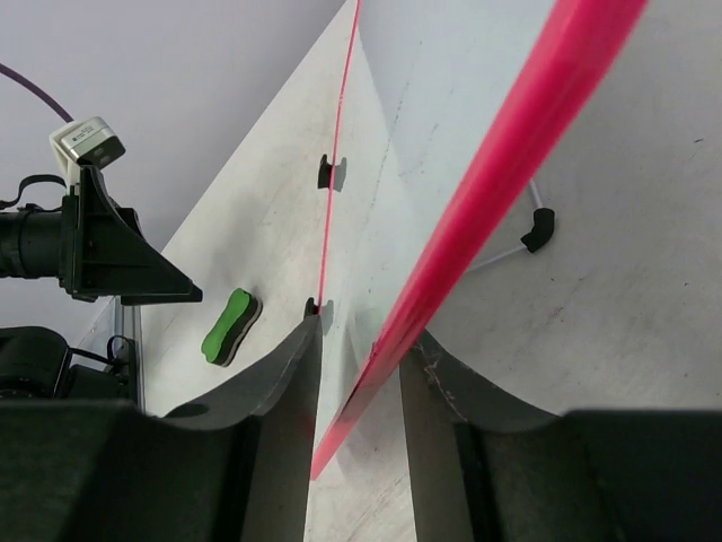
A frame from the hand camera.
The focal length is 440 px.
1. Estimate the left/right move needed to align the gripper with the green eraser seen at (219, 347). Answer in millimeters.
Left 130 millimeters.
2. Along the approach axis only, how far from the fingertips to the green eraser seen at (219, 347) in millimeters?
125 millimeters.
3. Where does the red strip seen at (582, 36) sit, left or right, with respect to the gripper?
Right.
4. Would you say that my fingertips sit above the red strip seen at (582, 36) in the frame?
No.
